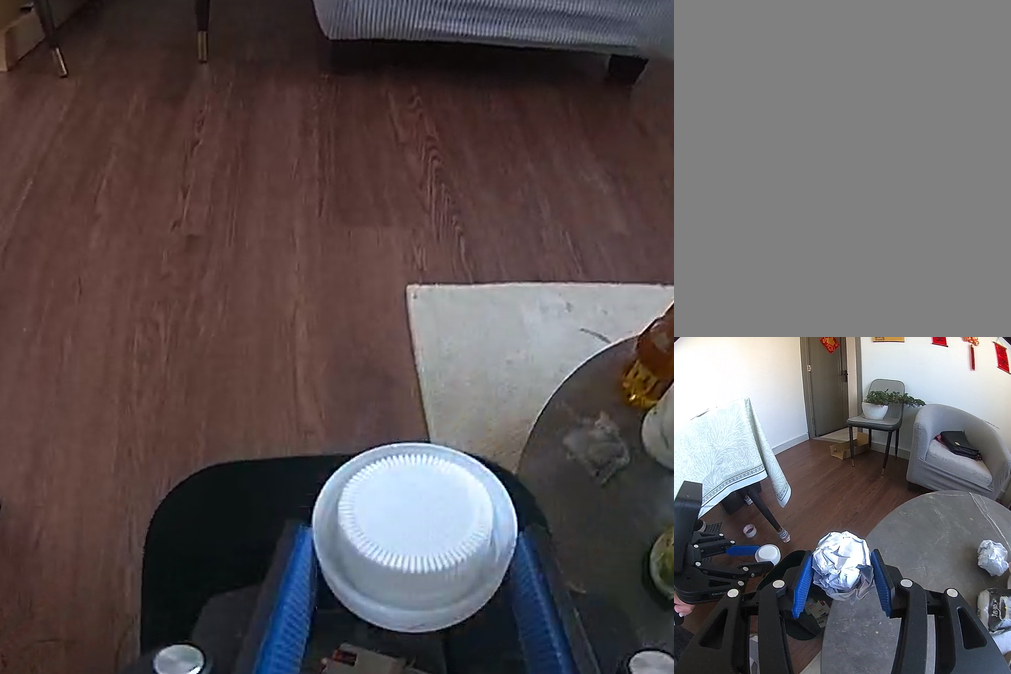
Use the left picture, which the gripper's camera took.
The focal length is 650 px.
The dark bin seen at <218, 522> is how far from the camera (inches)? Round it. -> Somewhere near 15 in.
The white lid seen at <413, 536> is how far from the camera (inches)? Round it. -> Somewhere near 4 in.
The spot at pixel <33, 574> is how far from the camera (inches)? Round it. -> Somewhere near 23 in.
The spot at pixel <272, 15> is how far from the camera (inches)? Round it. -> Somewhere near 51 in.
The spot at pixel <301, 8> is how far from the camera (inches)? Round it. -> Somewhere near 51 in.
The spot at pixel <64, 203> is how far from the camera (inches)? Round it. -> Somewhere near 36 in.
